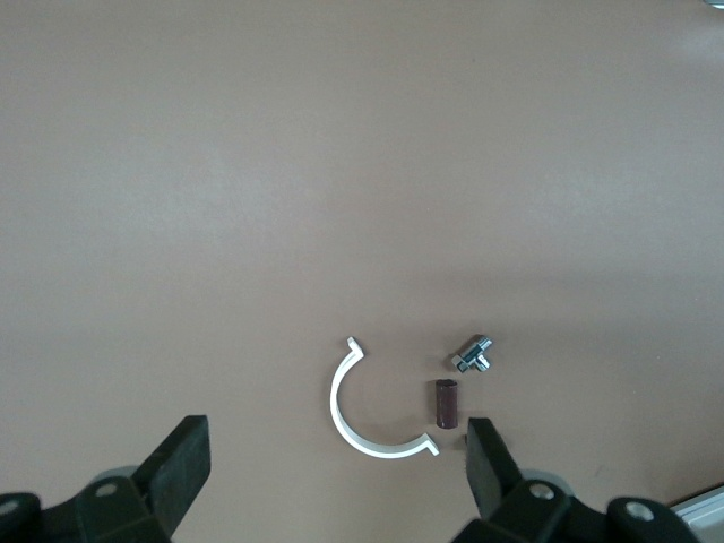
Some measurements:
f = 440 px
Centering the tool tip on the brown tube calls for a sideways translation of 11.8cm right.
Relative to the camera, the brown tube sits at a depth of 58.6cm.
